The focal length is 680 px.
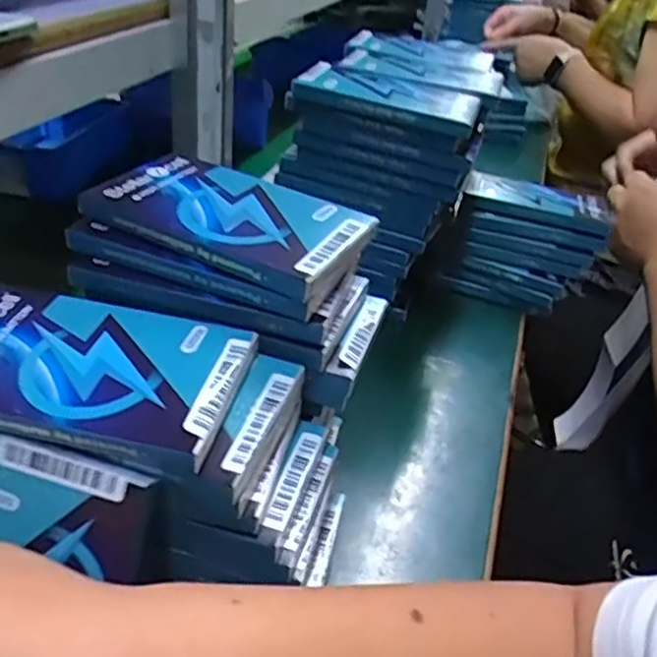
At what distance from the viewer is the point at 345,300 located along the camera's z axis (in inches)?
14.29

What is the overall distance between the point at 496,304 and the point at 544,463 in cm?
21.0

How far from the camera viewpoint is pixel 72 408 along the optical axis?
27.1cm

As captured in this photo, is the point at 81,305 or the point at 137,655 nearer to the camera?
the point at 137,655

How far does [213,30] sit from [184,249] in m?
0.290

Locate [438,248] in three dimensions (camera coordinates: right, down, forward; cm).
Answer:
(10.4, -7.6, 64.4)

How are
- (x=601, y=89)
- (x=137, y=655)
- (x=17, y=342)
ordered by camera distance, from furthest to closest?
(x=601, y=89) → (x=17, y=342) → (x=137, y=655)

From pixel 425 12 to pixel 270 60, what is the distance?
738mm

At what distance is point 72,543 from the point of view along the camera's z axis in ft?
0.895

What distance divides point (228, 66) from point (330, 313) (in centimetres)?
32.4

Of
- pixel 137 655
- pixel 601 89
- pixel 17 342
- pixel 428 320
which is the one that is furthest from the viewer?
pixel 601 89

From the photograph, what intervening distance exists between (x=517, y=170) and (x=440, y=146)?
0.565 m

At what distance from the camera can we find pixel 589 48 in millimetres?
1004

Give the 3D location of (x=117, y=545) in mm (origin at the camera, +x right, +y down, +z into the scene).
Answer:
(-89, 91, 284)

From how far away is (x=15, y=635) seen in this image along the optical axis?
207 millimetres

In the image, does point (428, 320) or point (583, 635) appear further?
point (428, 320)

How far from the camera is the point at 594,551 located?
71.4cm

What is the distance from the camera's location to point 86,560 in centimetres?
27.4

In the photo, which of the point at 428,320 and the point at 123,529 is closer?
the point at 123,529

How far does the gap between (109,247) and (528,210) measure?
0.408 meters

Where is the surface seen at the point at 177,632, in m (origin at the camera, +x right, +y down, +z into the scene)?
(-0.049, 0.098, 0.218)

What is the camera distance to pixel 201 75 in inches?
22.01

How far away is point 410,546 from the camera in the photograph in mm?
404
